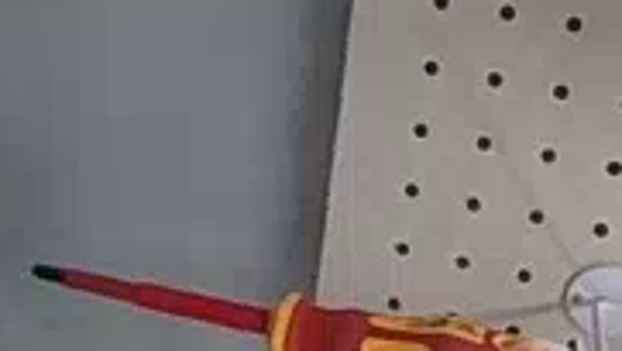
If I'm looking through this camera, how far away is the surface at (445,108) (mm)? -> About 327mm from the camera.
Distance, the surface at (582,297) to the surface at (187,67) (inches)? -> It comes to 9.0in.
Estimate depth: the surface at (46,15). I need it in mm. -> I'd say 417mm.
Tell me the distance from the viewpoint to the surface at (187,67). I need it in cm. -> Its depth is about 39.7cm.
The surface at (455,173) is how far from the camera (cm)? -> 33.4cm, roughly.
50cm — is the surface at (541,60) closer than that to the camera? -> Yes.
